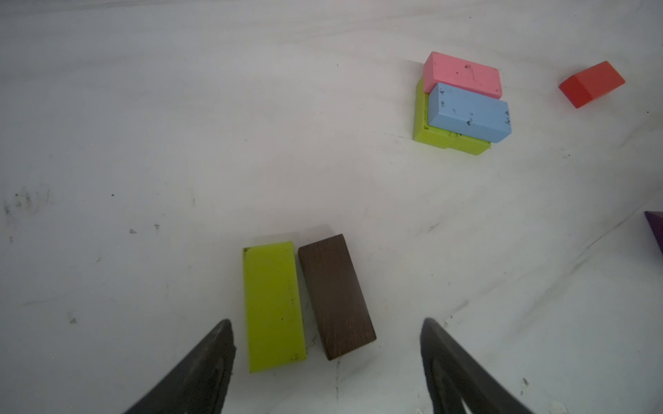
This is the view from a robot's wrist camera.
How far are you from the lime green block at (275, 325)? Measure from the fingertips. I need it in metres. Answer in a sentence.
The gap from the gripper tips to the lime green block at (275, 325) is around 0.04 metres.

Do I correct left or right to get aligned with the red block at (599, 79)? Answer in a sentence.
In the photo, the red block at (599, 79) is found to the right of the gripper.

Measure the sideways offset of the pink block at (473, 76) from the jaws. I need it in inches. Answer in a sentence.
Centering the tool tip on the pink block at (473, 76) calls for a sideways translation of 5 inches to the right.

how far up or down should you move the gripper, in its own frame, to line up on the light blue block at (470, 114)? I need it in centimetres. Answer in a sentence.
The TCP, moving up or down in the gripper's frame to center on the light blue block at (470, 114), needs to go 6 centimetres up.

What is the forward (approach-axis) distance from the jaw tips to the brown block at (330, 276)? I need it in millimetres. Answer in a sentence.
For the fingertips to be even with the brown block at (330, 276), the arm must advance 43 millimetres.

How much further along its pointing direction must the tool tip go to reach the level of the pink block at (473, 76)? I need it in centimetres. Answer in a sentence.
The forward offset of the pink block at (473, 76) from the gripper's fingertips along the approach axis is 15 centimetres.

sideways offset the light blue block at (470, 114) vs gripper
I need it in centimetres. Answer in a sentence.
Seen from the wrist camera, the light blue block at (470, 114) is offset from the fingertips by 11 centimetres to the right.

